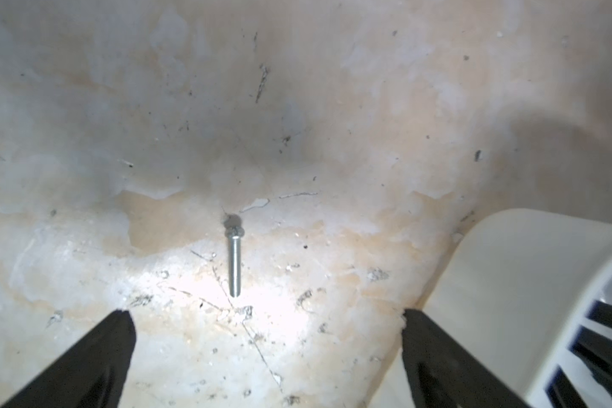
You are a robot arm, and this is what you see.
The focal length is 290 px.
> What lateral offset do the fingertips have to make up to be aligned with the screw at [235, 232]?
Should be 1.8 cm to the left.
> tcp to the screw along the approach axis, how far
4.6 cm from the fingertips.
